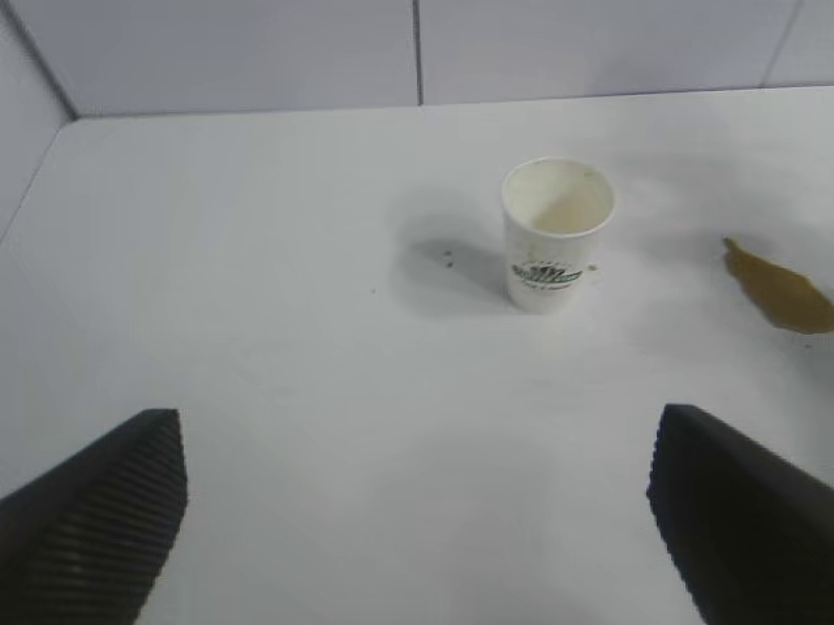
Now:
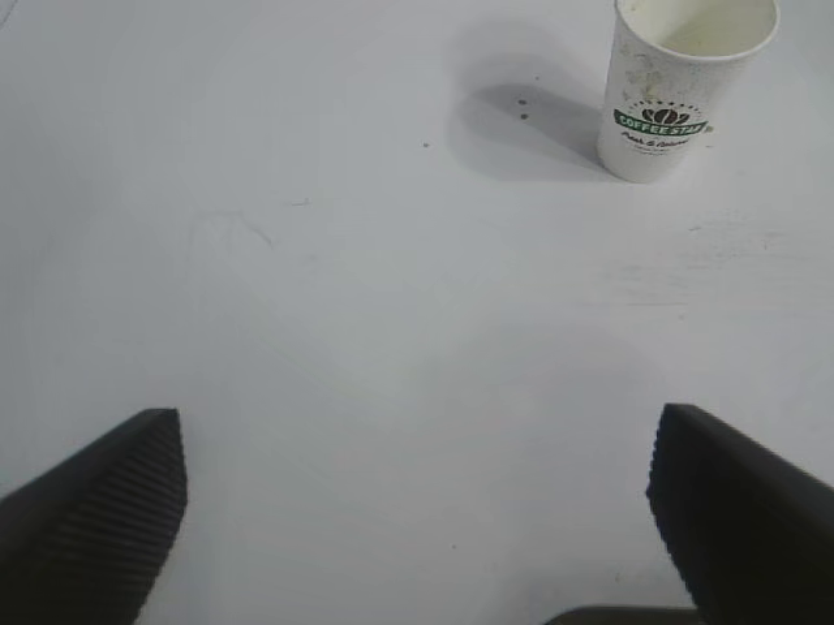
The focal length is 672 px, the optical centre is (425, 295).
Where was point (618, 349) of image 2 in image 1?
[524, 452]
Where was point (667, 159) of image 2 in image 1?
[559, 297]
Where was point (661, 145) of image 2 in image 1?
[550, 289]
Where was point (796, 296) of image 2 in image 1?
[662, 403]
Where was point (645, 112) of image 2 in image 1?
[532, 269]
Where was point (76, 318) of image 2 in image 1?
hidden
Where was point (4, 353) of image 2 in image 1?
hidden
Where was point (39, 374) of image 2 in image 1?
hidden
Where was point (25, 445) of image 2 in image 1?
hidden
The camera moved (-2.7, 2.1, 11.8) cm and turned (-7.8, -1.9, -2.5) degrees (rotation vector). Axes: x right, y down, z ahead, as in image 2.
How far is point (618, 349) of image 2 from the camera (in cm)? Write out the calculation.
In image 1: (524, 452)
Lens distortion: small
Corrected for the turn = (524, 452) rotated by (7.8, 1.9, 2.5) degrees = (540, 363)
Parallax in x = 540 − 618 = -78 px
Pixels from centre = 540 − 425 = 115 px
Depth = (focal length × move right − pixels from centre × move ahead) ÷ parallax = (672 × (-2.7) − 115 × 11.8) ÷ (-78) = (-1814.4 − 1357) ÷ (-78) = -3171.4 ÷ (-78) = 40.7 cm
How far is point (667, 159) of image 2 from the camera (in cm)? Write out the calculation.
In image 1: (559, 297)
Lens distortion: small
Corrected for the turn = (559, 297) rotated by (7.8, 1.9, 2.5) degrees = (585, 211)
Parallax in x = 585 − 667 = -82 px
Pixels from centre = 585 − 425 = 160 px
Depth = (focal length × move right − pixels from centre × move ahead) ÷ parallax = (672 × (-2.7) − 160 × 11.8) ÷ (-82) = (-1814.4 − 1888) ÷ (-82) = -3702.4 ÷ (-82) = 45.2 cm
